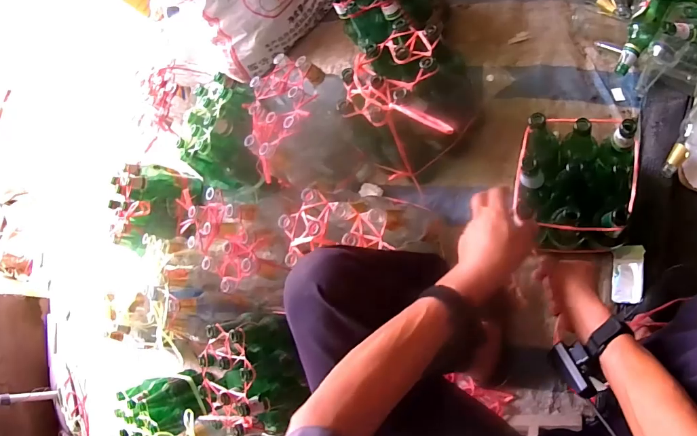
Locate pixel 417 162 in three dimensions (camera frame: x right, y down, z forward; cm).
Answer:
(13.5, -10.9, 82.0)

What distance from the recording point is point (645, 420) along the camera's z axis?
0.267 metres

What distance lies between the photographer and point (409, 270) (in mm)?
485

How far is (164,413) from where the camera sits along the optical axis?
927 millimetres

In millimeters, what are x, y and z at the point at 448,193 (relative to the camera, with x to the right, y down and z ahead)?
(207, -51, 852)

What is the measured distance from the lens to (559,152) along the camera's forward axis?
24.28 inches

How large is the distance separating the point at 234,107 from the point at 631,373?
0.991m

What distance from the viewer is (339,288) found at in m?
0.450

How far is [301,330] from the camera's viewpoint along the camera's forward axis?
45.5cm

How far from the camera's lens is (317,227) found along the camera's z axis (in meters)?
0.696

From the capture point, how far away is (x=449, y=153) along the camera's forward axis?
854 millimetres

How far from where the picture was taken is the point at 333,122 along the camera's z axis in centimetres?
86.9

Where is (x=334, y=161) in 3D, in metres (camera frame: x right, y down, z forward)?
(-0.033, -0.120, 0.901)
